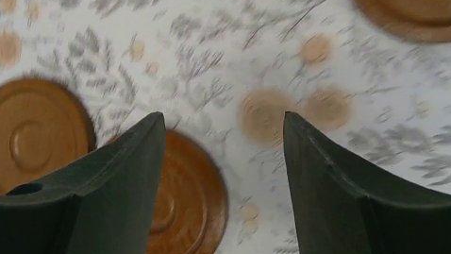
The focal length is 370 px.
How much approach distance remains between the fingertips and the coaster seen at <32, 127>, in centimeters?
7.1
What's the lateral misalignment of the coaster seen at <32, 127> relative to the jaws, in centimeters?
15.1 to the left
